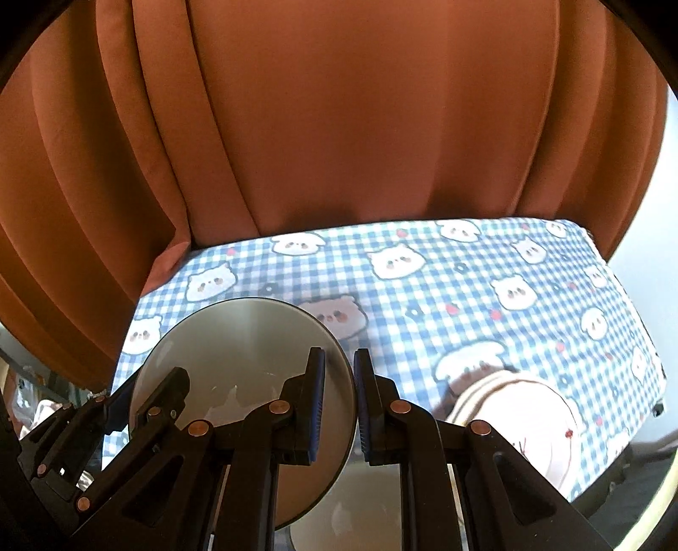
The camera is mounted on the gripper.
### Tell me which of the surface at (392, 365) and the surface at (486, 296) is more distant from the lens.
Measured from the camera, the farther of the surface at (392, 365) and the surface at (486, 296) is the surface at (486, 296).

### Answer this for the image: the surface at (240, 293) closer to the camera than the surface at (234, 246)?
yep

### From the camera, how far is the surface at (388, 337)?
From where the picture was taken, the surface at (388, 337) is about 355 millimeters away.

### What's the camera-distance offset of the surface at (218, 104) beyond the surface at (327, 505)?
The surface at (218, 104) sits deeper in the scene than the surface at (327, 505), by 66 millimeters.

